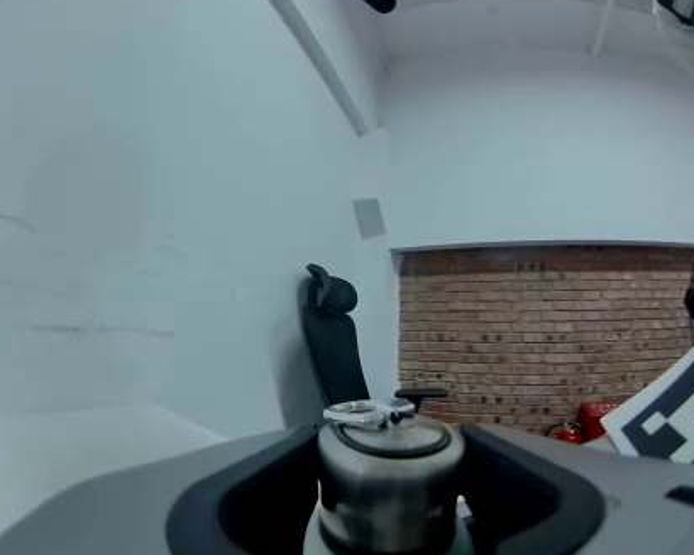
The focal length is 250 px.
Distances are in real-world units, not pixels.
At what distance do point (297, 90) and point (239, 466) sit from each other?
125.8cm

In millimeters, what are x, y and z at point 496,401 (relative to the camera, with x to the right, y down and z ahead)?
(852, 721, 1205)

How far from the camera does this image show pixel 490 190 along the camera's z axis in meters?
1.323

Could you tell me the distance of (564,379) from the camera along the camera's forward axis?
1.060 m

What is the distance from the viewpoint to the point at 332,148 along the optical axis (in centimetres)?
125.5

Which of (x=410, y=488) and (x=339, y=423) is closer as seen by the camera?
(x=410, y=488)

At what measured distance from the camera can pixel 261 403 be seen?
0.730m

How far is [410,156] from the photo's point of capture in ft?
5.193

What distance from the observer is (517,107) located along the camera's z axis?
134.0cm

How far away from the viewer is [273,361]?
80.7 cm

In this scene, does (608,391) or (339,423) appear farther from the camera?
(608,391)

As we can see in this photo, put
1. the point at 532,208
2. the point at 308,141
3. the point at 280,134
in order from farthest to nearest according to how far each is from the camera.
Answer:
the point at 532,208 → the point at 308,141 → the point at 280,134

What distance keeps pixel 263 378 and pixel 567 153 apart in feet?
6.495

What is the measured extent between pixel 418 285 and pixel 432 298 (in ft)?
0.405

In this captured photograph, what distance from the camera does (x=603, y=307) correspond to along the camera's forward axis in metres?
1.037

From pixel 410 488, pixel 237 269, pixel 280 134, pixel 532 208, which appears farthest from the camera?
pixel 532 208

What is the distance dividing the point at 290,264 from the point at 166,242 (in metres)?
0.452

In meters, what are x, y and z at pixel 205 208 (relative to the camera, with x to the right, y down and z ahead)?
(-0.361, -0.176, 0.622)

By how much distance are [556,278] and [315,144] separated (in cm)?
149.8

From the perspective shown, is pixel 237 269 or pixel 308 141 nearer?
pixel 237 269

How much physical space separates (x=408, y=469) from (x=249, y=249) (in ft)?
2.513

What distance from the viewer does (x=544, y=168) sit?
3.946ft

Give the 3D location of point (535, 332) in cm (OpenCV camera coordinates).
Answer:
(107.8, 30.6, 119.6)
